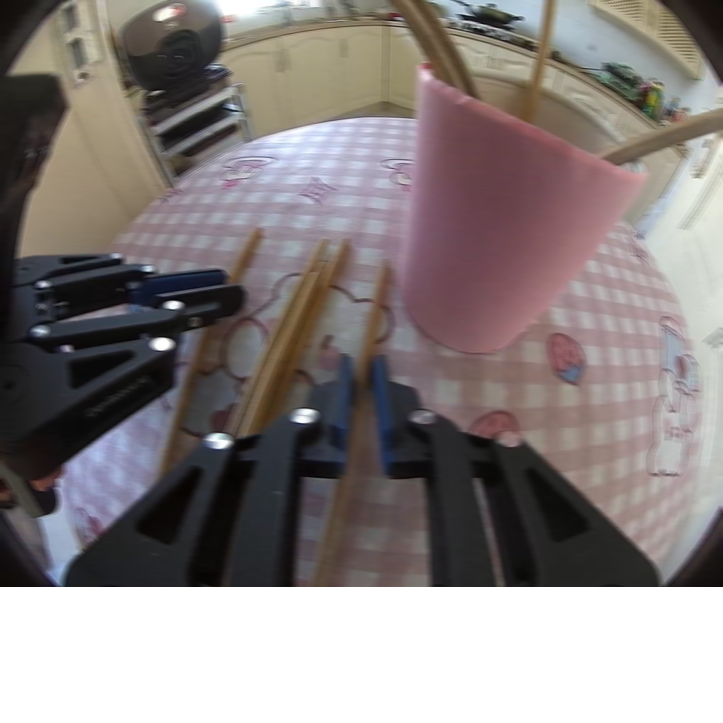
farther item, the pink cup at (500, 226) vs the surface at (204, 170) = The surface at (204, 170)
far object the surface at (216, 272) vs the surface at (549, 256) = The surface at (216, 272)
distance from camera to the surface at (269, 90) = 115.0 centimeters
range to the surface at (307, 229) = 17.4 centimeters
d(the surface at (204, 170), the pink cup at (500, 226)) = 27.3 centimeters
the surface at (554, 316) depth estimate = 13.6 centimeters
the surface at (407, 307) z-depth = 13.8 centimeters
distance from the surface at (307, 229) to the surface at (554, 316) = 16.3 centimeters
